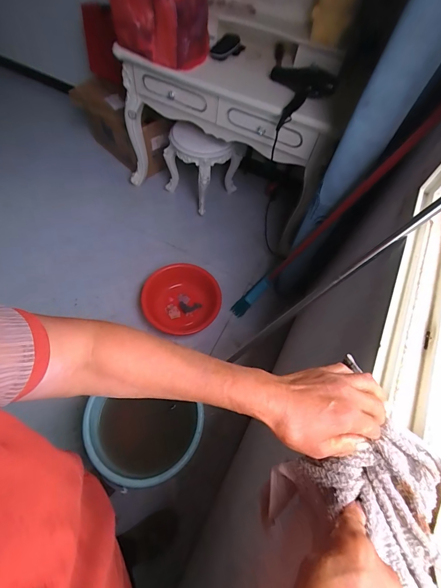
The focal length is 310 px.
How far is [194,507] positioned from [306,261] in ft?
3.092

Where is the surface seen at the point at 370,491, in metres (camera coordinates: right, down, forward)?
(0.151, 0.198, 0.341)

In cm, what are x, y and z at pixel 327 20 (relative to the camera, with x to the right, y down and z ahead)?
(39.3, -101.2, 108.3)

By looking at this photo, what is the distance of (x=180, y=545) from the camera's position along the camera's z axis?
105.4 centimetres

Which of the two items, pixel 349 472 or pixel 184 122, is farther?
pixel 184 122

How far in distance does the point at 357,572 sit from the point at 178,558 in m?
1.031

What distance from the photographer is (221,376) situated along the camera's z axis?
335 mm

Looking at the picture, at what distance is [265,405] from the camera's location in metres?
0.330

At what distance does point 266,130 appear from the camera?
1.117 m

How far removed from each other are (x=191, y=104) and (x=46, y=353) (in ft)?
3.941

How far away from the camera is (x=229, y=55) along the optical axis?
110.6 centimetres

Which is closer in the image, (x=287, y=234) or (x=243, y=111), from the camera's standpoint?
(x=243, y=111)

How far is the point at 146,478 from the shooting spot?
86.1 centimetres

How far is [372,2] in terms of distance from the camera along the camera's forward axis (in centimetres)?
105.0

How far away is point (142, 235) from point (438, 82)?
1.315 meters

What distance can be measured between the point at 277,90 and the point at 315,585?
1.254 meters

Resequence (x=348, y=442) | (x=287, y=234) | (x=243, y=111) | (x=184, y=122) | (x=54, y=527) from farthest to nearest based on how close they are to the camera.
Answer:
(x=287, y=234) > (x=184, y=122) > (x=243, y=111) > (x=348, y=442) > (x=54, y=527)

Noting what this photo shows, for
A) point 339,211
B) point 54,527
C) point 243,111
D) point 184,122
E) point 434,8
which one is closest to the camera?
point 54,527

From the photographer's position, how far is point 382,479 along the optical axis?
1.130ft

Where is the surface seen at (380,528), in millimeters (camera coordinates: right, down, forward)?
(151, 221, 323)

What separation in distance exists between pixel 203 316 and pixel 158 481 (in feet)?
2.341

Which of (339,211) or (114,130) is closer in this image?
(339,211)

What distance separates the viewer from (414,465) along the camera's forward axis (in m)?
0.364
